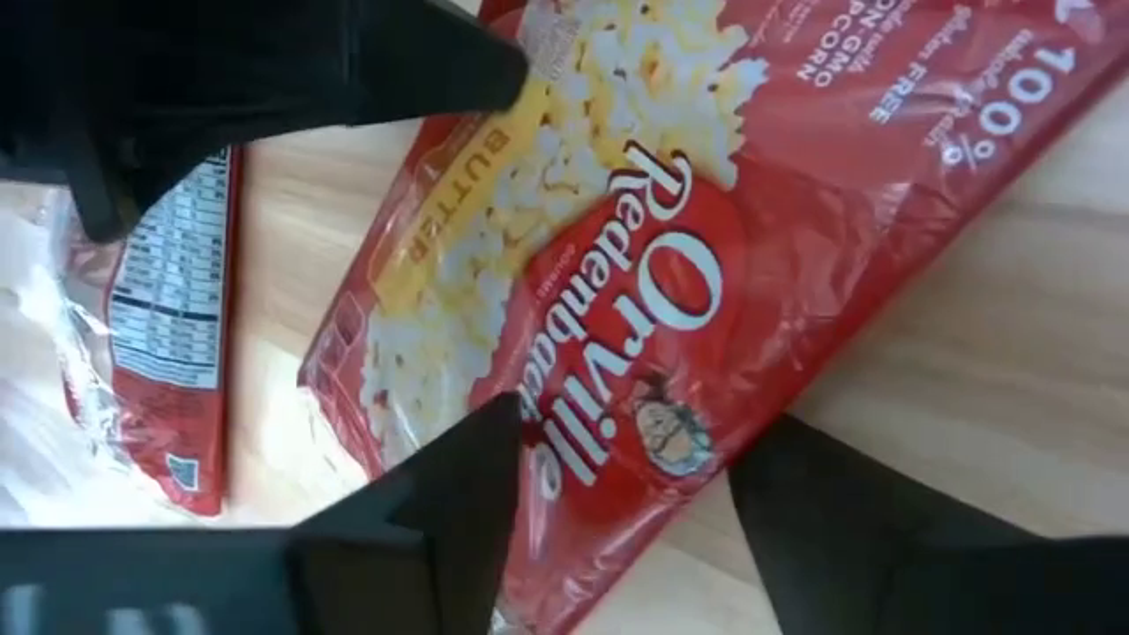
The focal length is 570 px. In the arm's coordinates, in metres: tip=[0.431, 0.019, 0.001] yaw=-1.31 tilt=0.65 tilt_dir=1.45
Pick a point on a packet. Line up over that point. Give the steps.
Packet: at (648, 235)
Spot straight below the gripper: (622, 417)
Error right in the picture ~ 0.005 m
Error up in the picture ~ 0.035 m
Picture right, in the arm's axes = (cos(yaw), sin(yaw)) = (cos(-1.31), sin(-1.31)) = (0.258, -0.966)
Picture up, in the arm's axes = (-sin(yaw), cos(yaw)) = (0.966, 0.258)
Move = error right * picture right + error up * picture up = 0.005 * (0.258, -0.966) + 0.035 * (0.966, 0.258) = (0.035, 0.004) m
New position = tip + move = (0.431, 0.019) + (0.035, 0.004) = (0.466, 0.023) m
Length of the move = sqrt(0.035**2 + 0.004**2) = 0.035 m
Lined up already (within 0.02 m)? 0.035 >= 0.02, so no
